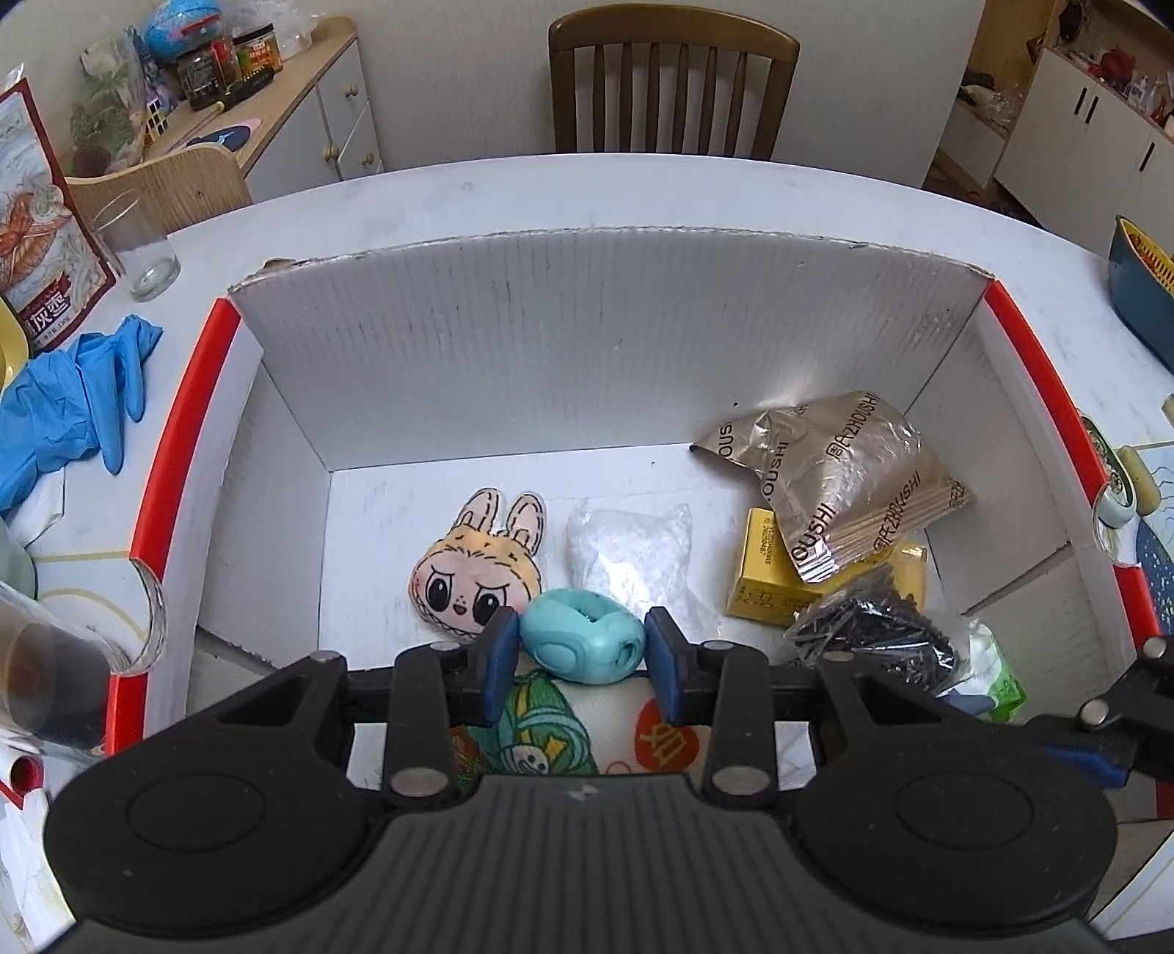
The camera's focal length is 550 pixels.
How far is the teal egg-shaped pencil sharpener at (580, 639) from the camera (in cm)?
14.8
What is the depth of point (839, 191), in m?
0.370
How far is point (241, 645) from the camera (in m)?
0.137
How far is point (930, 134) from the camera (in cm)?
90.8
